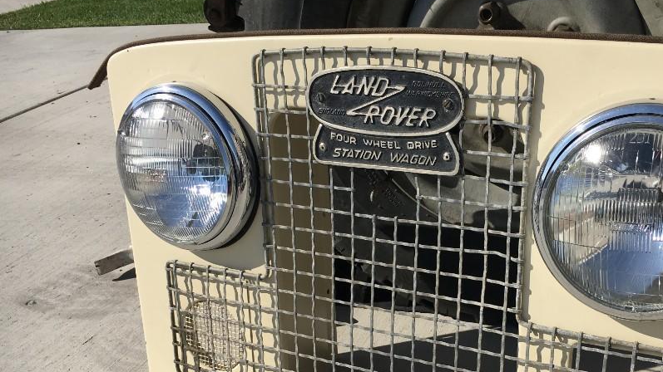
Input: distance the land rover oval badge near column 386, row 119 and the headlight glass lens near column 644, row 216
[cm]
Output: ~26.6 centimeters
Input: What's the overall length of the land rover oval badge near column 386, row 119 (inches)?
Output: ~5.6 inches
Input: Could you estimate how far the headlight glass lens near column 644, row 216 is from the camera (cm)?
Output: ~109.4 centimeters
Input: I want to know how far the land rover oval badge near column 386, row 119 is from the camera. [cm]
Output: ~117.6 centimeters
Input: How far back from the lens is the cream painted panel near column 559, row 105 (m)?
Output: ~1.126 meters
